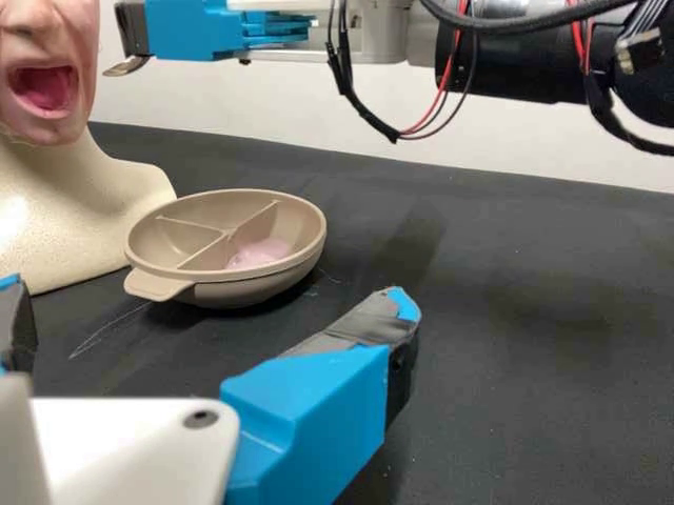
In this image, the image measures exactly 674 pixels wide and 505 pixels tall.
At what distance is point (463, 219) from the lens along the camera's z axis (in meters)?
0.516

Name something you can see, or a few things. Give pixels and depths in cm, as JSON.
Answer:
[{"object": "bowl", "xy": [157, 254], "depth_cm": 42.3}]

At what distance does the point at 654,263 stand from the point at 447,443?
302 millimetres

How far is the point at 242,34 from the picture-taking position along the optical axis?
0.887ft

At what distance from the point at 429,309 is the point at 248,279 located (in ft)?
0.495

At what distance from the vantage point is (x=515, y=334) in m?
0.359

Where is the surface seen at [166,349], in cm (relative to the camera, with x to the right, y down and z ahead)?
(-12.8, 7.3, 34.7)

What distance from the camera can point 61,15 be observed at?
1.072 feet

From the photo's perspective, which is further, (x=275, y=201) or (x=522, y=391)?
(x=275, y=201)

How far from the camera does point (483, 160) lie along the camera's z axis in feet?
2.060

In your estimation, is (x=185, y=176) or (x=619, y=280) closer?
(x=619, y=280)

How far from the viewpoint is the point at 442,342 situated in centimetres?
35.2

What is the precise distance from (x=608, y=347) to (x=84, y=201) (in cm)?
46.1

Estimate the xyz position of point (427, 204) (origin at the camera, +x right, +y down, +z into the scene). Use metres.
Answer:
(0.107, -0.058, 0.547)

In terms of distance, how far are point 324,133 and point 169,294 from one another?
43.3 centimetres

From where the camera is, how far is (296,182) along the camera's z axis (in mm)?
606

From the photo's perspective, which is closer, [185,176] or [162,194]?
[162,194]

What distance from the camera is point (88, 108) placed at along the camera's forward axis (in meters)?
0.383
